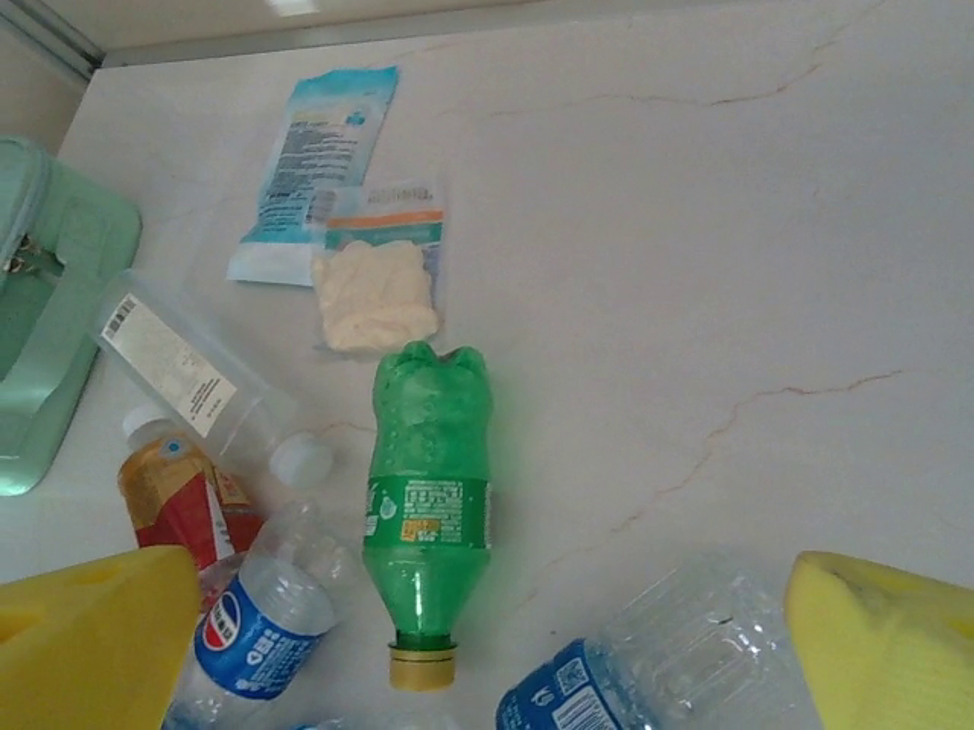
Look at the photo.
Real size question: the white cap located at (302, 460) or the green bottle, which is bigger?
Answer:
green bottle
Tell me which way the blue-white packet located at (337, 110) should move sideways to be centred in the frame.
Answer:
right
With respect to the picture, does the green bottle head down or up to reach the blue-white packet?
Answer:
up
